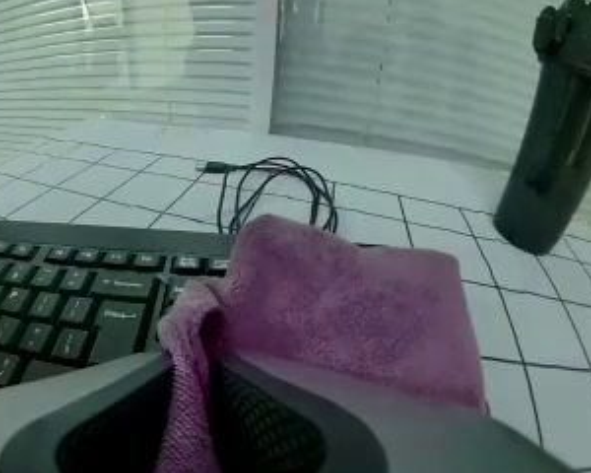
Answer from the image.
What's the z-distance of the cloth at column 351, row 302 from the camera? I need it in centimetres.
14.6
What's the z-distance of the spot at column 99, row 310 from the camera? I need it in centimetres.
12.3
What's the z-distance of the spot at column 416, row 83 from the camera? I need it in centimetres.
41.3
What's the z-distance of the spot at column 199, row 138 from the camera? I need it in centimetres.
39.0
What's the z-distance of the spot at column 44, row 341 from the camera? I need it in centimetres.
10.1
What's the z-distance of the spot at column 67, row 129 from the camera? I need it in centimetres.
37.9
